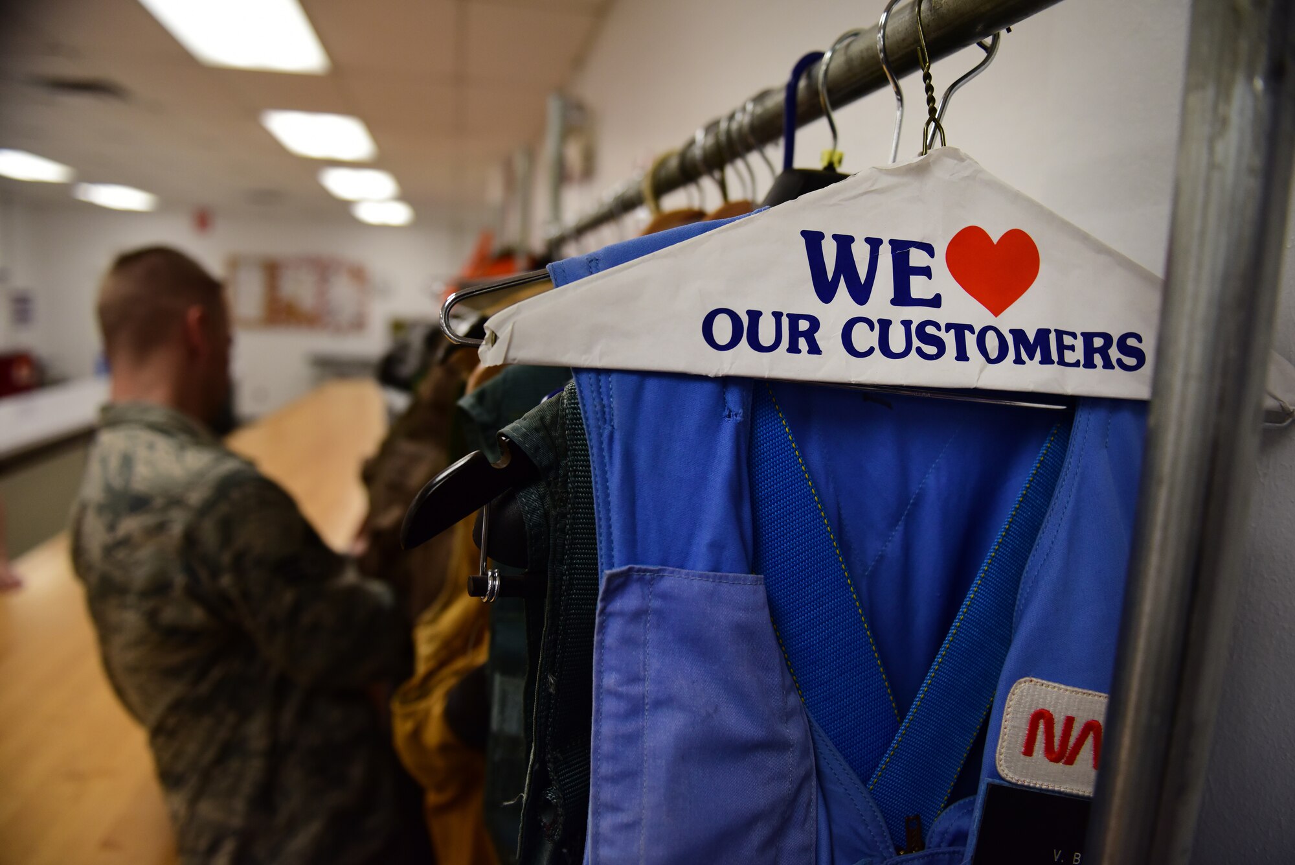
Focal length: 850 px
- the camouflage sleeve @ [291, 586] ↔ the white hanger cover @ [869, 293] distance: 80.5 centimeters
